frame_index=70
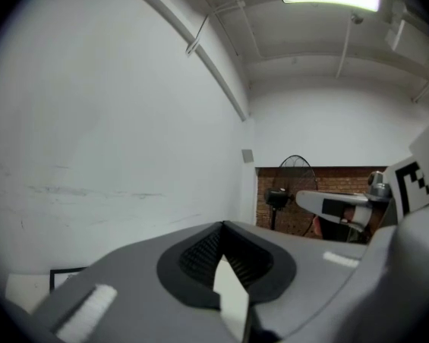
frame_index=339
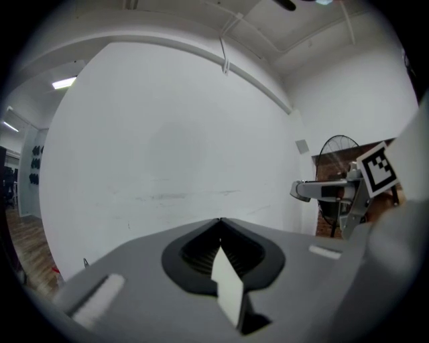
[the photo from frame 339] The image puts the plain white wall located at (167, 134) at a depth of 1.3 feet.
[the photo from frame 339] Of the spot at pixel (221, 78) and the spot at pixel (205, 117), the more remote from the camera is the spot at pixel (221, 78).
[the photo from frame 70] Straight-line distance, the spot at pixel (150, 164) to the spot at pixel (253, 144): 4.7 feet.
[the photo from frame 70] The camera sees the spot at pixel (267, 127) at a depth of 5.1 feet.
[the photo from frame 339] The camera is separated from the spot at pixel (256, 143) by 2.3 feet.
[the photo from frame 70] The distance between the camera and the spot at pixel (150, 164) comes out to 1.5 feet.
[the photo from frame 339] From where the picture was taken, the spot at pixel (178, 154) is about 1.4 feet away.
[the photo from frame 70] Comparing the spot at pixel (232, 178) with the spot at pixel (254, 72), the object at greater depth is the spot at pixel (254, 72).
